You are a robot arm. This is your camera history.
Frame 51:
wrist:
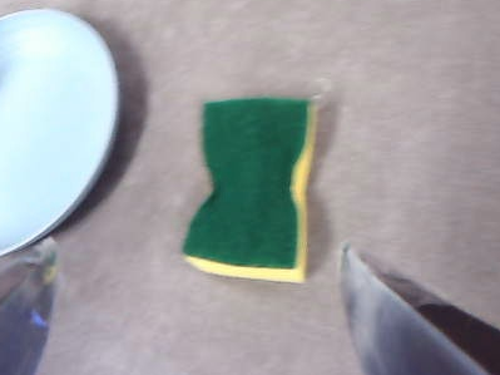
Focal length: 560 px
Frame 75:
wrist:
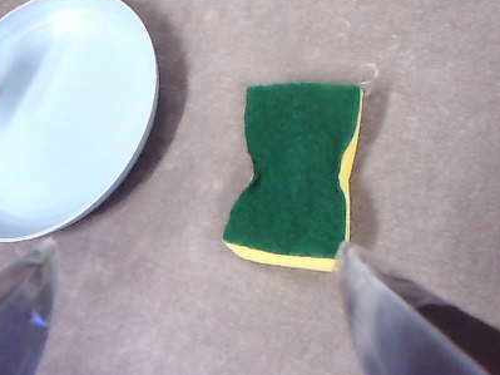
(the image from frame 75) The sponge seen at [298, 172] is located 181 millimetres from the end effector's fingertips.
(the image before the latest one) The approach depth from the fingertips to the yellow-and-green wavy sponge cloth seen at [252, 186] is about 170 millimetres.
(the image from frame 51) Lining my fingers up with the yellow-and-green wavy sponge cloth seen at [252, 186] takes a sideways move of 30 millimetres right.
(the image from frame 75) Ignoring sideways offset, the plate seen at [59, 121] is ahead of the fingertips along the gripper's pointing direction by 290 millimetres.
